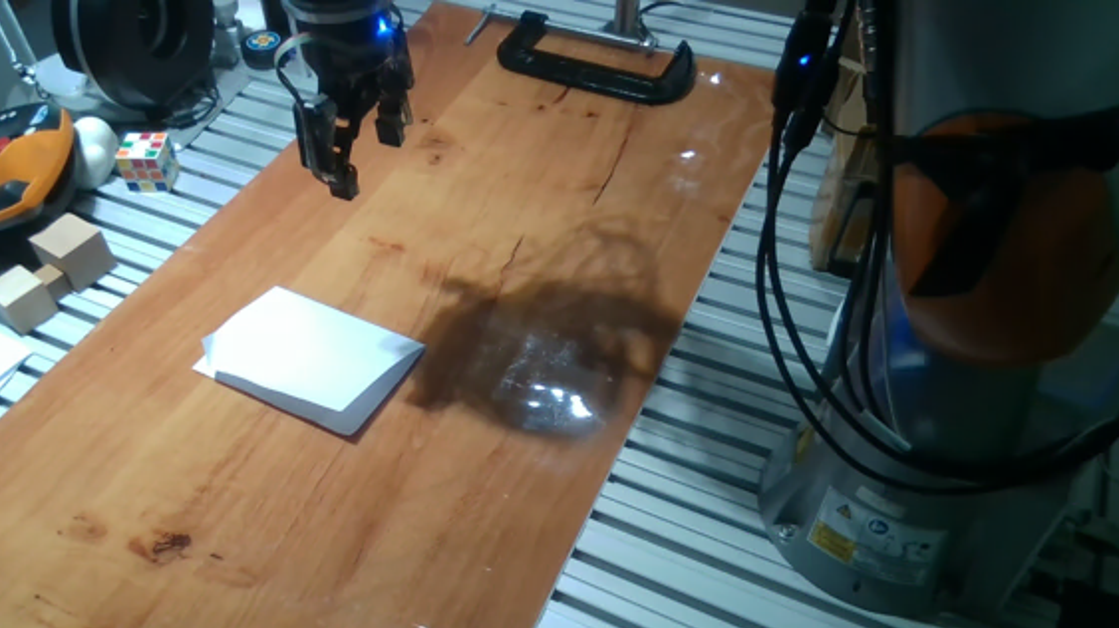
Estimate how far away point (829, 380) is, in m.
0.719
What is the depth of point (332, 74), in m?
0.730
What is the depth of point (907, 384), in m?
0.667
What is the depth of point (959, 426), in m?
0.650
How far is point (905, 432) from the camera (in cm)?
66.2
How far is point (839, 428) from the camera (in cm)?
70.2
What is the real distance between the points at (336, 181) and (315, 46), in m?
0.117
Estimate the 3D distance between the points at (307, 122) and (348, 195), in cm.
8.9
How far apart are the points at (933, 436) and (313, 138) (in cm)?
52.4
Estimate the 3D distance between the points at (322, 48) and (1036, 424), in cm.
59.9
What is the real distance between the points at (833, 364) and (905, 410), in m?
0.072
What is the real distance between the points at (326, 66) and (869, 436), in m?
0.505
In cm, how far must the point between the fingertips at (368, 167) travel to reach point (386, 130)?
4.5
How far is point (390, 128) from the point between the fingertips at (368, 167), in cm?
4.6
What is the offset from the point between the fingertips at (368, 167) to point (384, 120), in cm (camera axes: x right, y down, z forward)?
1.4, -4.6, 0.9
